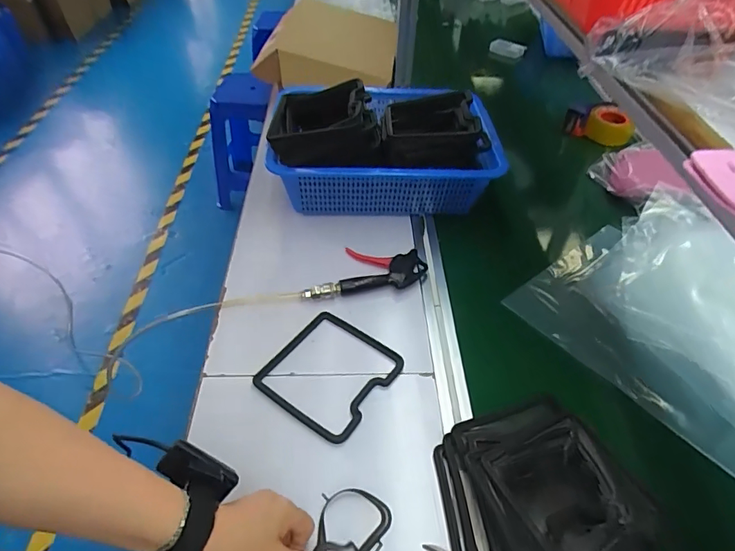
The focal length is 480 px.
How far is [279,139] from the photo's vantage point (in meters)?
0.706

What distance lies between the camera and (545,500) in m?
0.505

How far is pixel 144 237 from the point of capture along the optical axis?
1.801 m

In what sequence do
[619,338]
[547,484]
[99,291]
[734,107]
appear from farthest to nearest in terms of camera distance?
[99,291]
[619,338]
[547,484]
[734,107]

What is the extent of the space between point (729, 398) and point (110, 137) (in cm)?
227.3

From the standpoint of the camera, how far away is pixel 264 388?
0.598m

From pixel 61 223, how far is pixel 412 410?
1.650 m

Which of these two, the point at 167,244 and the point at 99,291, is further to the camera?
the point at 167,244

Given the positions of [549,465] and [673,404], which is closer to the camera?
[549,465]

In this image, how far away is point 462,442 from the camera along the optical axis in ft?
1.786

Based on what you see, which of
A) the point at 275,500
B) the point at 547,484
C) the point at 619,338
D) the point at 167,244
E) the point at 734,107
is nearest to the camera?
the point at 734,107

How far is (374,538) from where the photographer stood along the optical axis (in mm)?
483

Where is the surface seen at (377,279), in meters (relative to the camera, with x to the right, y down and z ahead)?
(0.015, 0.006, 0.709)

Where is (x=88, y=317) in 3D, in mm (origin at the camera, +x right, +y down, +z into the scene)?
(-861, 129, 1473)

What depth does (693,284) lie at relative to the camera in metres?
0.733

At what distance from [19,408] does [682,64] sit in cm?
54.6

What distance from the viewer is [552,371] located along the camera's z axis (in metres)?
0.699

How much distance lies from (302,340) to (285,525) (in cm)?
25.7

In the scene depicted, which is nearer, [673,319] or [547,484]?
[547,484]

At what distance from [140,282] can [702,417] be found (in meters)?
1.559

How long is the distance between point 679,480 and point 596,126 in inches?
29.71

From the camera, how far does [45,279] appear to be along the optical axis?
151.9 centimetres

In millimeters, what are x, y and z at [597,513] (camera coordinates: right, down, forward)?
(235, 243, 487)
